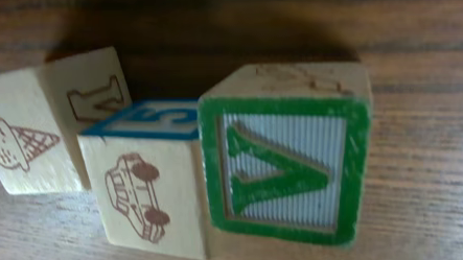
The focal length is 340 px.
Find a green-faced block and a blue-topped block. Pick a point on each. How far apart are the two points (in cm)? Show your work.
Green-faced block: pixel (286, 112), depth ≈ 5.7 cm
Blue-topped block: pixel (154, 118), depth ≈ 8.2 cm
Difference in the image plane ≈ 2.7 cm
Depth difference = 8.2 - 5.7 = 2.5 cm
Distance = √(difference in the image plane² + depth difference²) = √(2.7² + 2.5²) = 3.7 cm
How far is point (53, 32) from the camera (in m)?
0.100
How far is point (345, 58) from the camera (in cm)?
7.8
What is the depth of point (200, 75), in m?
0.092
